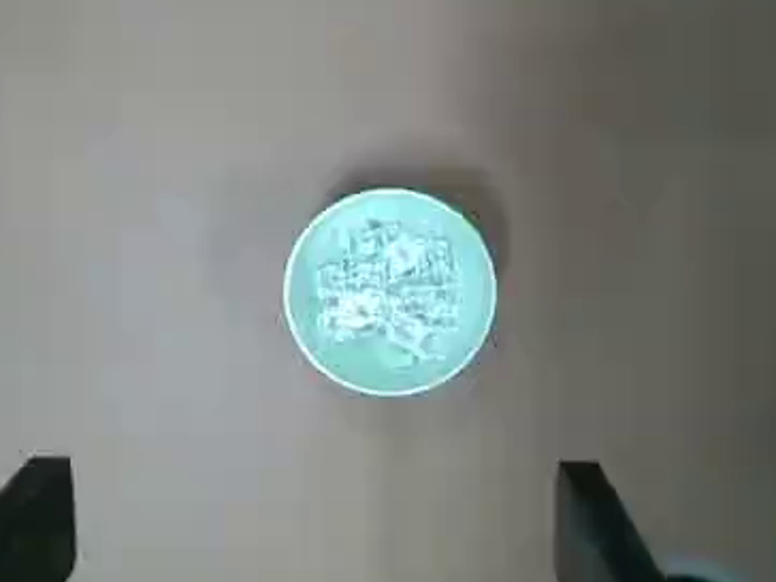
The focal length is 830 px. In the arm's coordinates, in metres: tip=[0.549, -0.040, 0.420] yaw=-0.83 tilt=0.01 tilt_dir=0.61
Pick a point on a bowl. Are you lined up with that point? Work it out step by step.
Bowl: pixel (389, 288)
Where the gripper would land: (360, 214)
Offset right in the image ≈ 0.019 m
Offset up in the image ≈ -0.051 m
Image right, in the arm's axes = (cos(yaw), sin(yaw)) = (cos(-0.83), sin(-0.83)) = (0.675, -0.738)
Image up, in the arm's axes = (-sin(yaw), cos(yaw)) = (0.738, 0.675)
Move = offset right * image right + offset up * image up = 0.019 * (0.675, -0.738) + (-0.051) * (0.738, 0.675) = (-0.025, -0.048) m
New position = tip + move = (0.549, -0.040) + (-0.025, -0.048) = (0.524, -0.088) m
Length of the move = sqrt((-0.025)^2 + (-0.048)^2) = 0.054 m
Lined up (within 0.02 m)? 0.054 >= 0.02, so no
